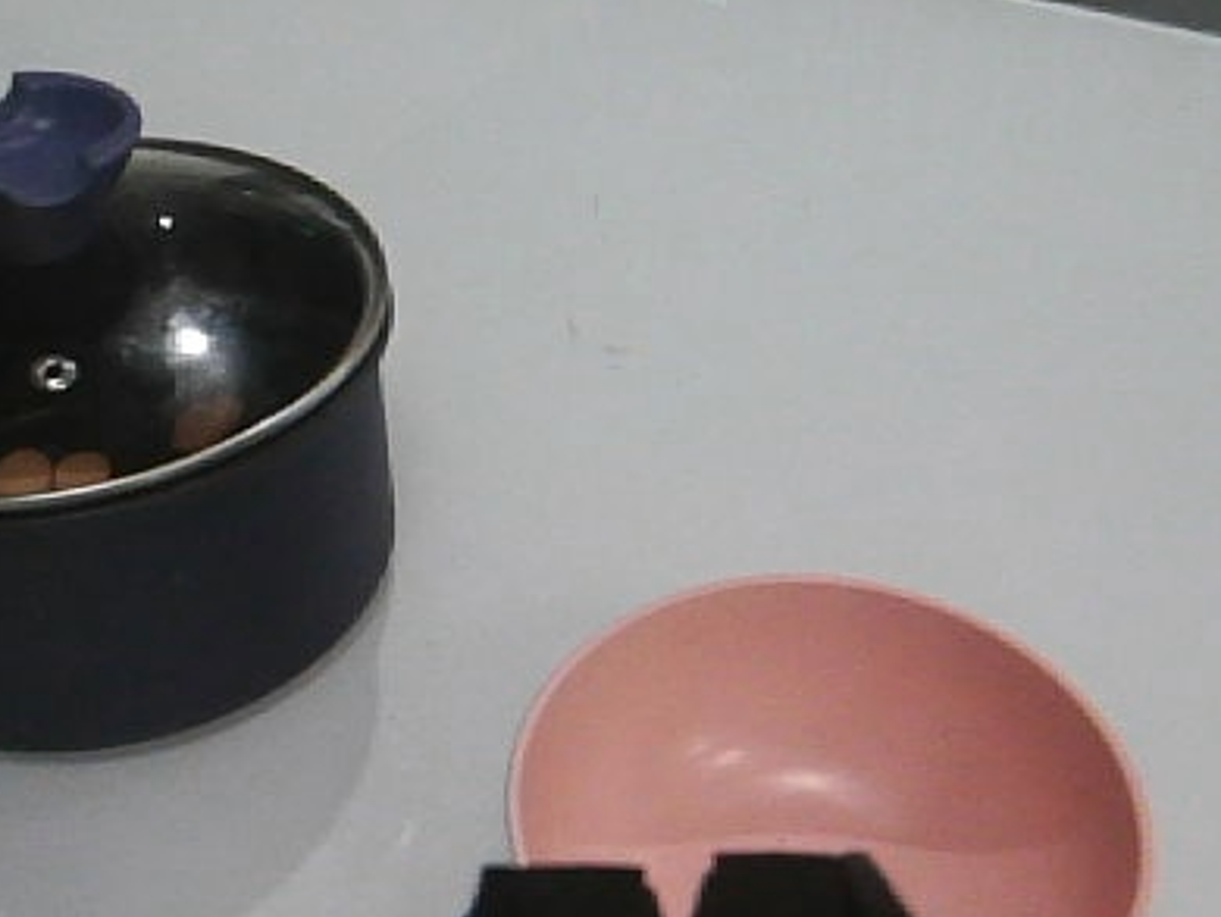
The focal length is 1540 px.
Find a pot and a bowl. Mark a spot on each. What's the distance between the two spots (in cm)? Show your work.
Pot: at (36, 392), depth ≈ 47.7 cm
Bowl: at (781, 712), depth ≈ 39.2 cm
Offset in the image plane ≈ 24.0 cm
Depth offset = 47.7 - 39.2 = 8.5 cm
Distance = √(offset in the image plane² + depth offset²) = √(24.0² + 8.5²) = 25.5 cm
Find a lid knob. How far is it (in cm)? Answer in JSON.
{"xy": [20, 170], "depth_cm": 36.2}
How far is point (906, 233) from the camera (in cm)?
62.6
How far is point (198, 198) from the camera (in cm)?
46.4
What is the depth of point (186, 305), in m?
0.469
